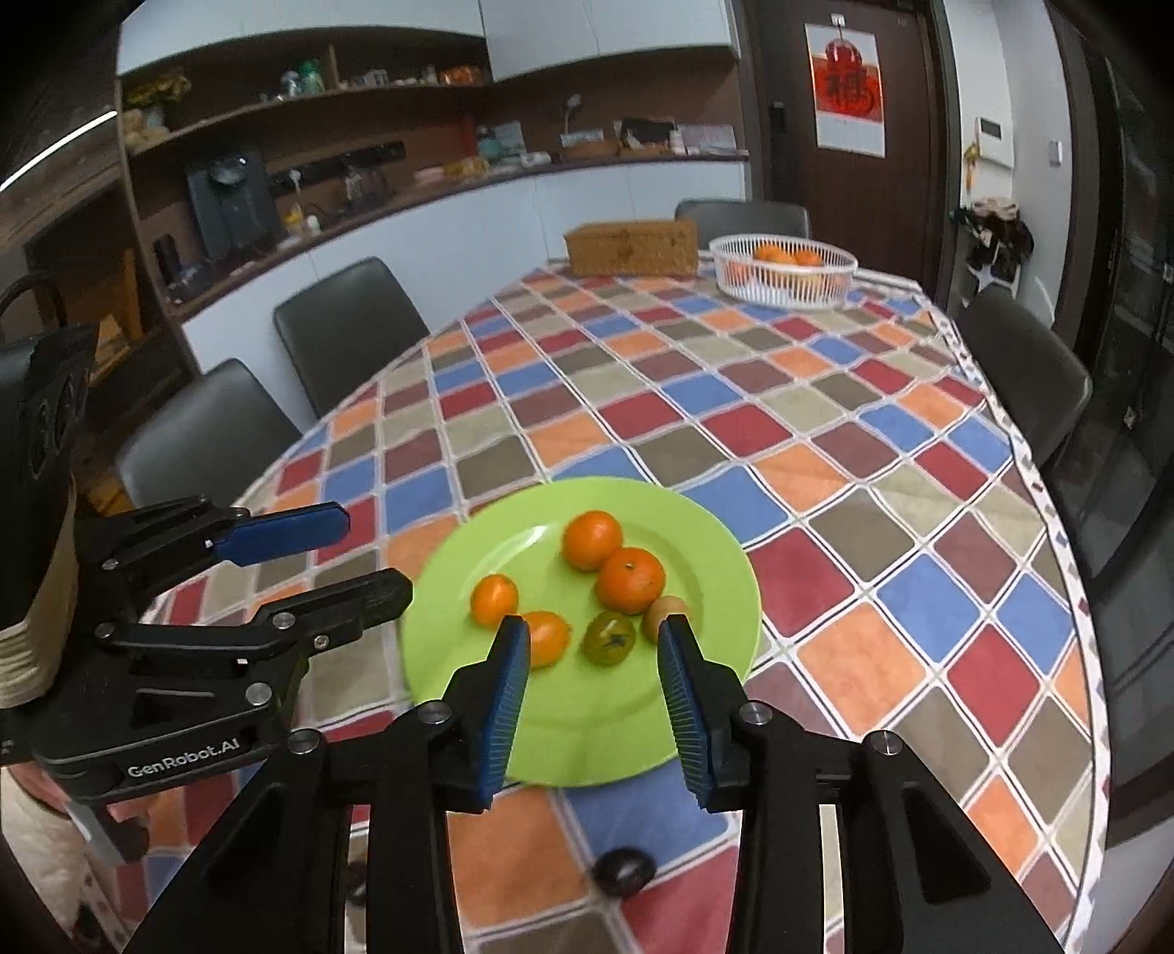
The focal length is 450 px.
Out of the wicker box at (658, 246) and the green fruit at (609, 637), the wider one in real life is the wicker box.
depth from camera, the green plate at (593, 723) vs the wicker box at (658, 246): closer
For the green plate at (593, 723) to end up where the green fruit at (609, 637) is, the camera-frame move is 0.9 cm right, 4.5 cm up and 1.7 cm forward.
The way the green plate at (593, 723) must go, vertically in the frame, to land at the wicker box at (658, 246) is up.
